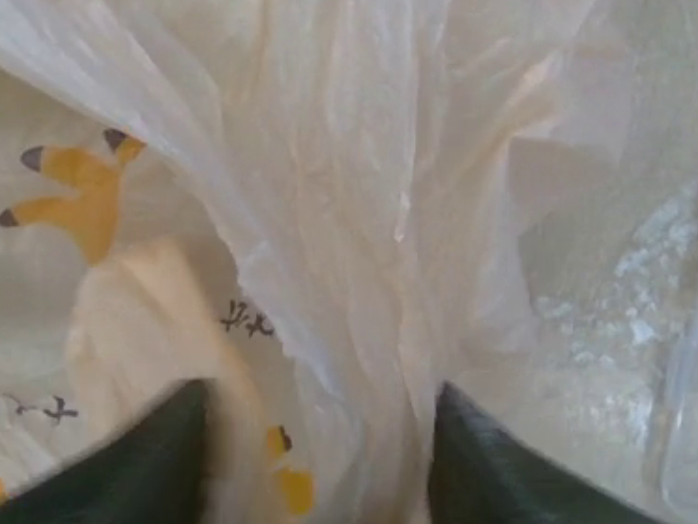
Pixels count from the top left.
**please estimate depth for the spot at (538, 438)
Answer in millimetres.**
about 255 millimetres

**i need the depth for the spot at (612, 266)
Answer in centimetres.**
about 24.8 centimetres

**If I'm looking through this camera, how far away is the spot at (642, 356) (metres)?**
about 0.250 metres

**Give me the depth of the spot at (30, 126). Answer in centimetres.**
about 25.4 centimetres

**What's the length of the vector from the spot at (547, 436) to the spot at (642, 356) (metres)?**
about 0.038 metres

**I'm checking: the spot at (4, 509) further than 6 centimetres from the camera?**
yes

